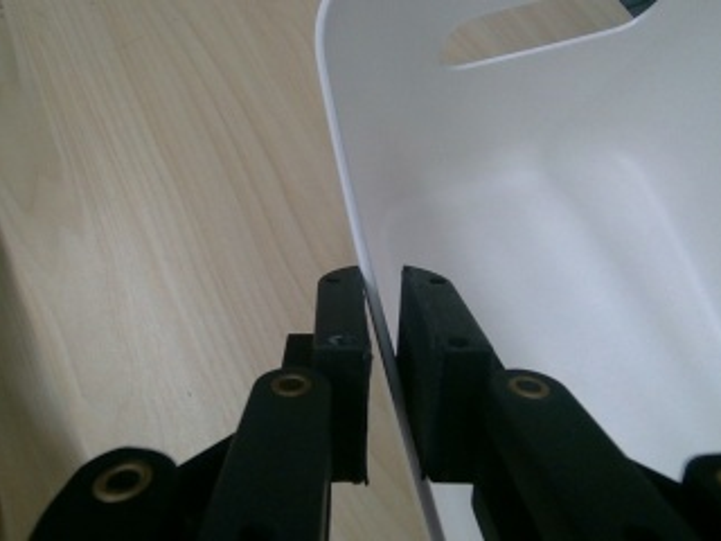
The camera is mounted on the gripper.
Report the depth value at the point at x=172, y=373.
Looking through the camera, the point at x=172, y=373 is about 239 mm away.
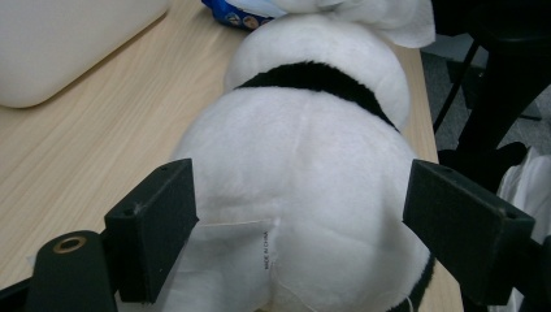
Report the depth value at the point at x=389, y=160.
Looking through the camera, the point at x=389, y=160 is about 126 mm away.
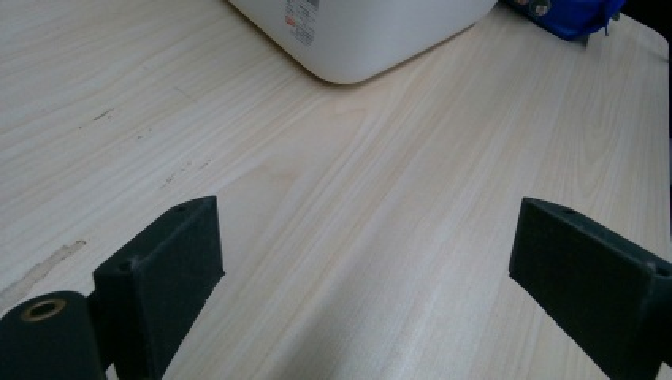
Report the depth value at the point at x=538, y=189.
Looking through the camera, the point at x=538, y=189 is about 247 mm away.
